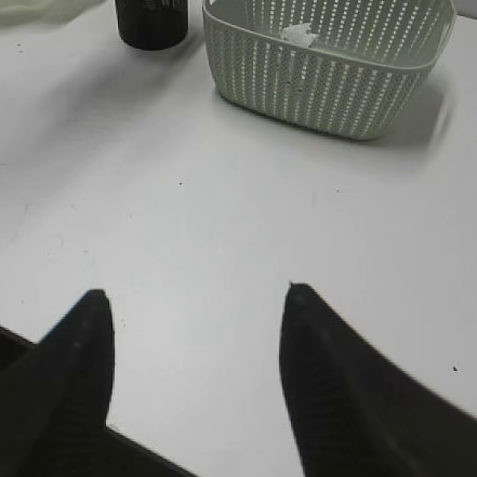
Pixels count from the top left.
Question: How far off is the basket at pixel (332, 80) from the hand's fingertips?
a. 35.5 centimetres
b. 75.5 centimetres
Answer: a.

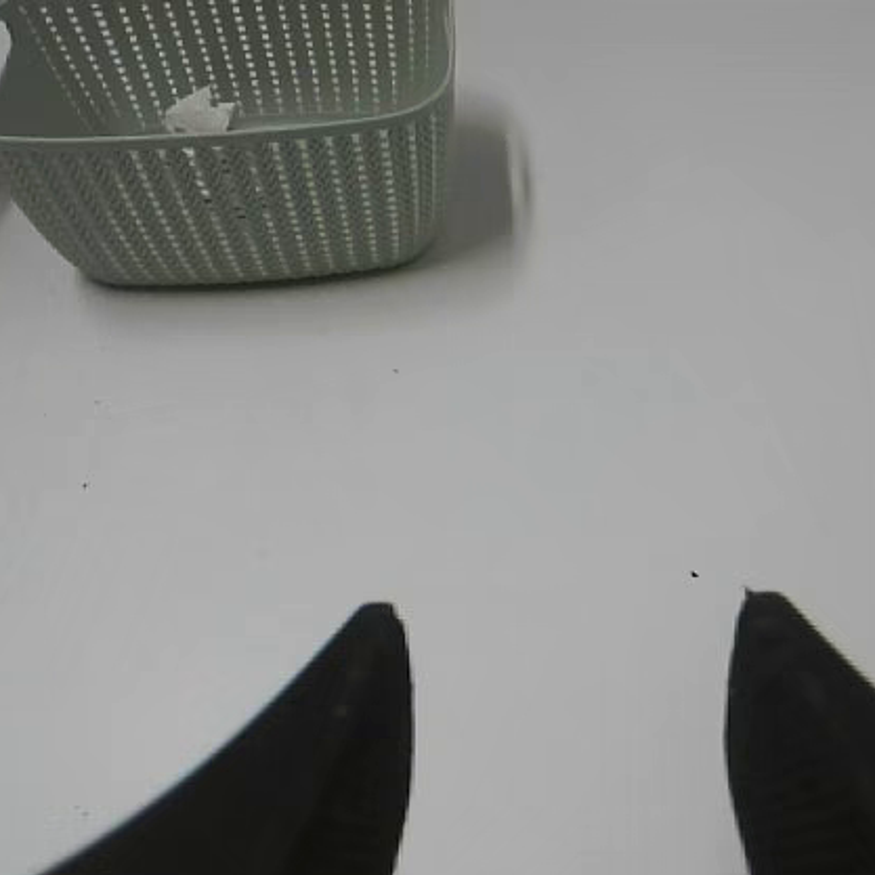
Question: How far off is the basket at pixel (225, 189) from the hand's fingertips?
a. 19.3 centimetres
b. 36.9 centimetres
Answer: b.

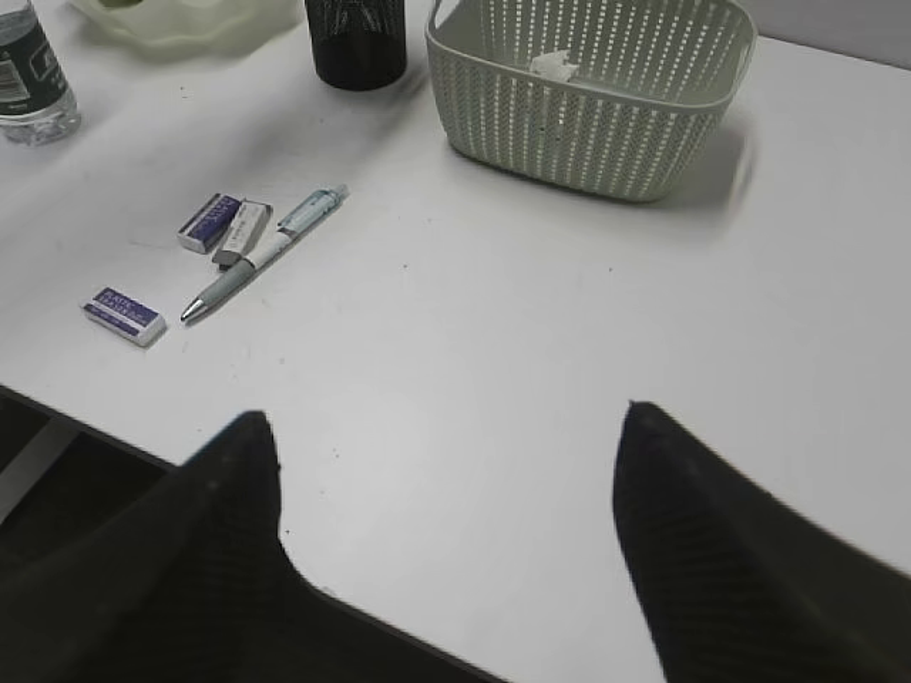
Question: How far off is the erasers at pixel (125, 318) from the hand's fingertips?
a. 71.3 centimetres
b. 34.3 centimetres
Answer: b.

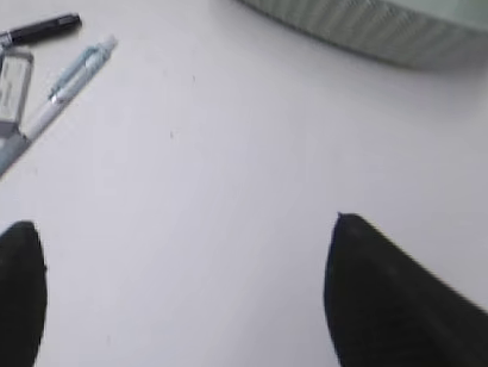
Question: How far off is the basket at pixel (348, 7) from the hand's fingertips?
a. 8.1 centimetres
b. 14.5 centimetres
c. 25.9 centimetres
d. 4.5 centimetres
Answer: c.

